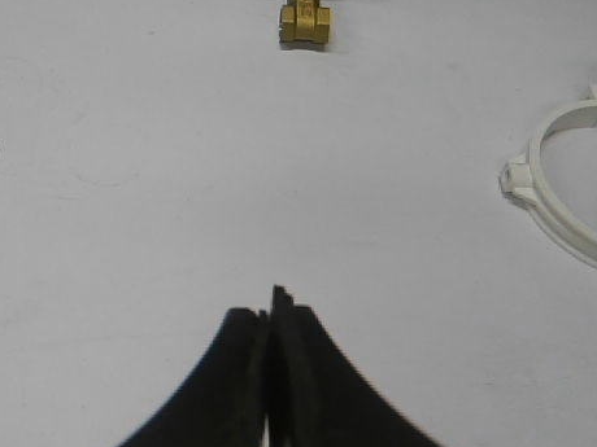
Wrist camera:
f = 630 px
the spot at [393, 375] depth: 0.322 m
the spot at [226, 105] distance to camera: 0.409 m
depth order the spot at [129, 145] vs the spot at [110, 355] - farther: The spot at [129, 145]
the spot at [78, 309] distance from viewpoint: 0.321 m
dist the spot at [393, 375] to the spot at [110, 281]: 0.152 m
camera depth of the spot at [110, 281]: 0.331 m
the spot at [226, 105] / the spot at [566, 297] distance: 0.231 m
